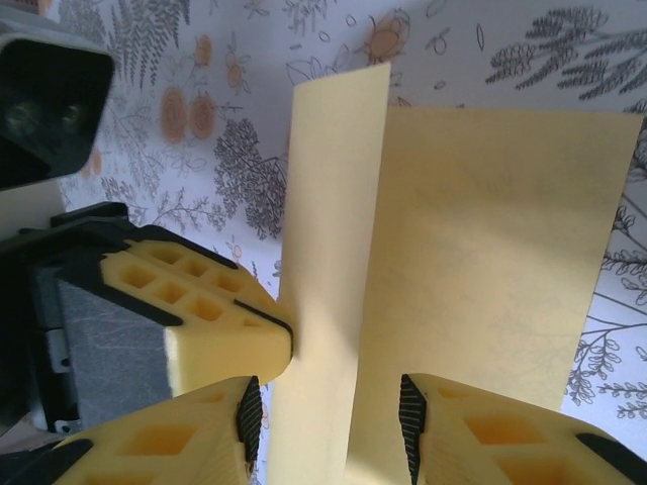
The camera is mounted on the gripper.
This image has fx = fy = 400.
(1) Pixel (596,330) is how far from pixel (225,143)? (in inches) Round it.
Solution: Straight line: 8 in.
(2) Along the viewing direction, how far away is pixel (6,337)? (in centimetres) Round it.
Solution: Approximately 12 cm.
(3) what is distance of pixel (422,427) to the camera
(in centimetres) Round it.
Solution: Roughly 8 cm.
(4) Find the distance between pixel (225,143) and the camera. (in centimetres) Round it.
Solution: 24 cm.
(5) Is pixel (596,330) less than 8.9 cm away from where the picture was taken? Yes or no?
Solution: No
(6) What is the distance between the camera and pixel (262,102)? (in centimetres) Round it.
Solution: It's about 21 cm away.
